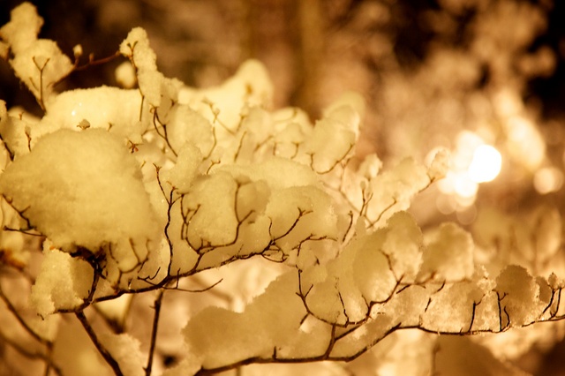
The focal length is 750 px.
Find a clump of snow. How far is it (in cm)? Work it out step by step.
Pixel: (246, 326)
Edge pixels: (190, 351), (301, 302)
Size in pixels = sqrt((301 - 190)^2 + (351 - 302)^2) = 121 px
True size: about 11.0 cm
Distance from the camera = focal length * true size / size in pixels = 750 * 11.0 / 121 = 68.2 cm
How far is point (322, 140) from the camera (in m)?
0.762
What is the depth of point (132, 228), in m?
0.588
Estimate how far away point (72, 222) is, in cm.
58.3
